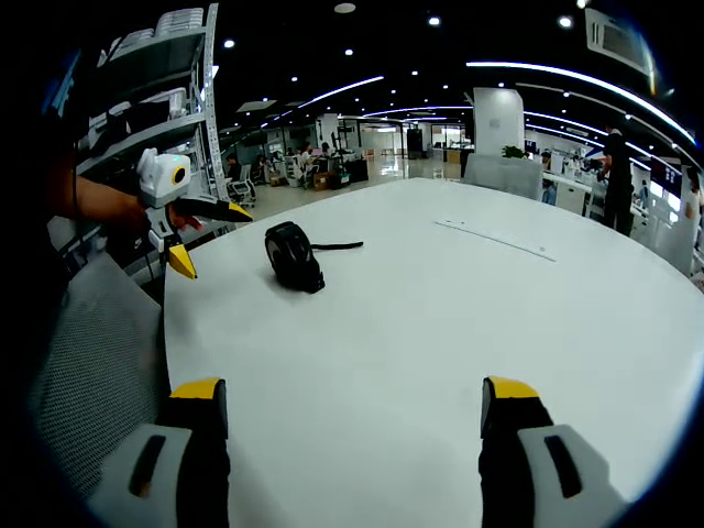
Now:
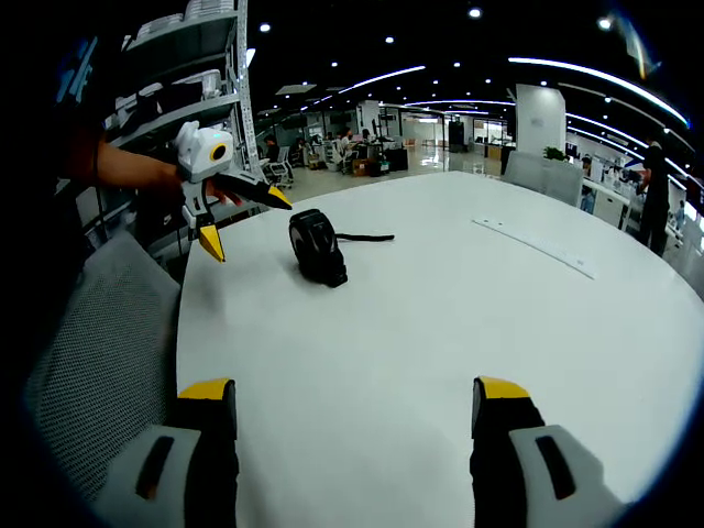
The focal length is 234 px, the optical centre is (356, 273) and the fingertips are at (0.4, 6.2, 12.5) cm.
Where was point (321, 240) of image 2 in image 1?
[298, 249]
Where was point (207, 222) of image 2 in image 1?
[175, 242]
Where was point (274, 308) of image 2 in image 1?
[254, 320]
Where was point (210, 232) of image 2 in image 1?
[180, 252]
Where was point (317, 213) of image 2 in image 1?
[291, 225]
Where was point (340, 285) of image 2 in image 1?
[318, 291]
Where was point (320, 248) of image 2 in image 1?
[297, 257]
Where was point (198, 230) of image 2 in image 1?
[167, 252]
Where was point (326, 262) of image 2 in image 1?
[303, 270]
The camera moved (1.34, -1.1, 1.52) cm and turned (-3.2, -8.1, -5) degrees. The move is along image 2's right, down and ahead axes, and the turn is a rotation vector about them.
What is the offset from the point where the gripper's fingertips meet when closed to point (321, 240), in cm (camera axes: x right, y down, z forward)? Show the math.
Same point in image 1: (298, 249)
Lens distortion: too large to triangulate
Depth ≈ 28.9 cm
Right of the camera = (x - centre x) × depth / focal length = (321 - 356) × 28.9 / 234 = -4.3 cm
Down from the camera = (y - centre y) × depth / focal length = (240 - 273) × 28.9 / 234 = -4.1 cm
Offset = (right, down, depth) - fingertips = (-4.3, -4.1, 28.9) - (0.4, 6.2, 12.5) = (-4.7, -10.3, 16.4) cm
If I closed now, would that point be between the fingertips? no
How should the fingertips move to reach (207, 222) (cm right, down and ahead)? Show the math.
Same point in image 1: (175, 242)
Lens distortion: too large to triangulate
Depth ≈ 25.4 cm
Right of the camera ≈ -19.4 cm
Down from the camera ≈ -6.6 cm
Offset = (right, down, depth) - fingertips = (-19.4, -6.6, 25.4) - (0.4, 6.2, 12.5) = (-19.8, -12.8, 12.9) cm
If I closed now, would that point be between the fingertips? no
